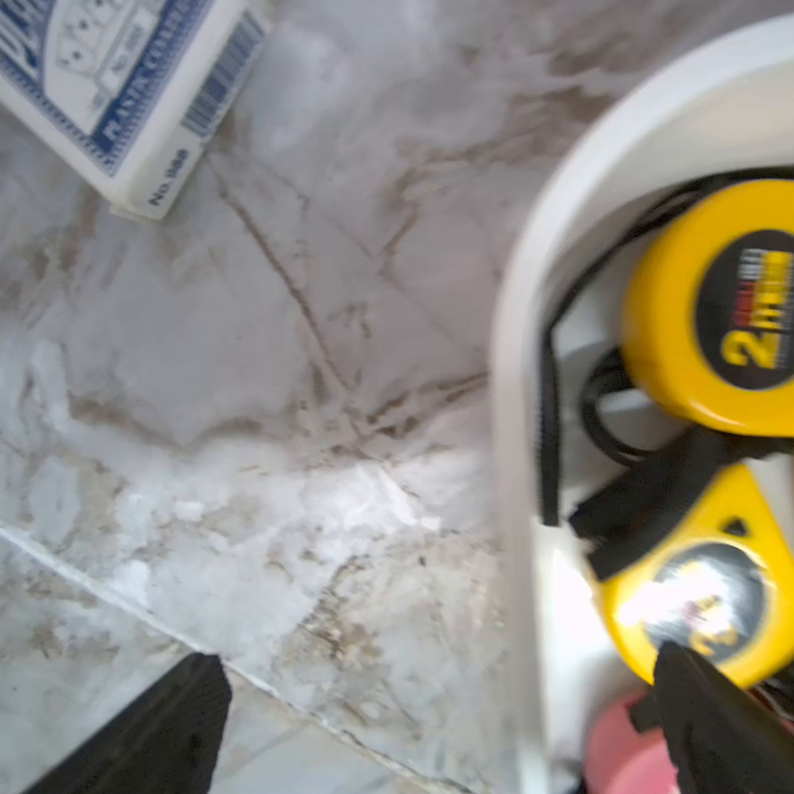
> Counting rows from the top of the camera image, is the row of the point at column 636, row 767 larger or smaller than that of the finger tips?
larger
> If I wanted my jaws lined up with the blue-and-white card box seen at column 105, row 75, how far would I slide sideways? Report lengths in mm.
87 left
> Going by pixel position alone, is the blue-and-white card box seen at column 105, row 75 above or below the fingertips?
above
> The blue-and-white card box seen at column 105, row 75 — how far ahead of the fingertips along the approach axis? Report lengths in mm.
80
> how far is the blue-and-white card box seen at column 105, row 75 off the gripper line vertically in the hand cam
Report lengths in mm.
110 up
